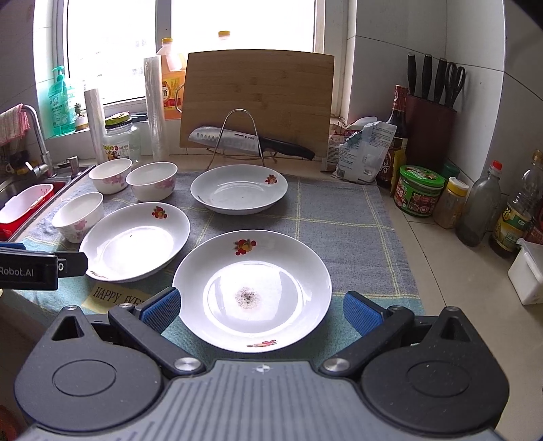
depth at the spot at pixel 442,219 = 16 in
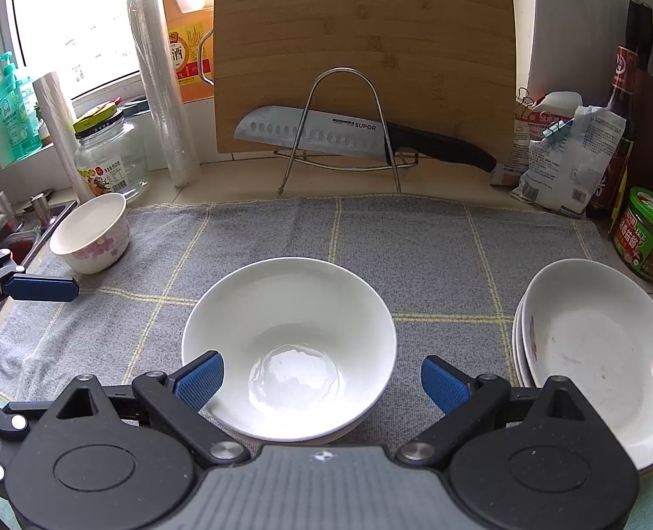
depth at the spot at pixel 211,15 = 13 in
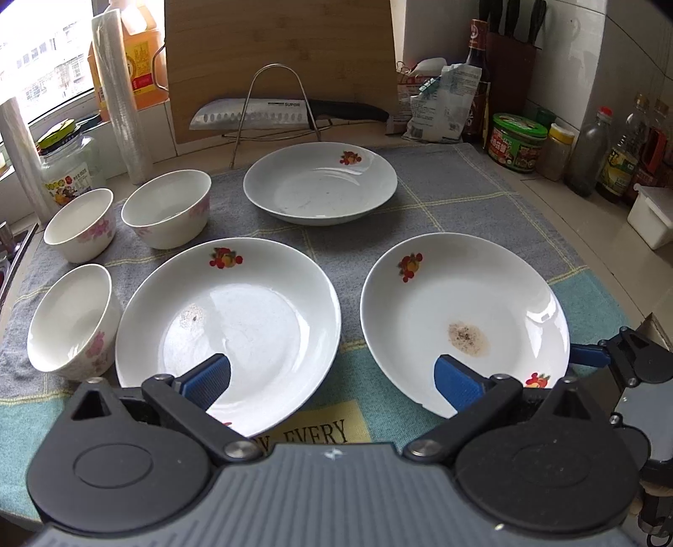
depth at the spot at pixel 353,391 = 10 in
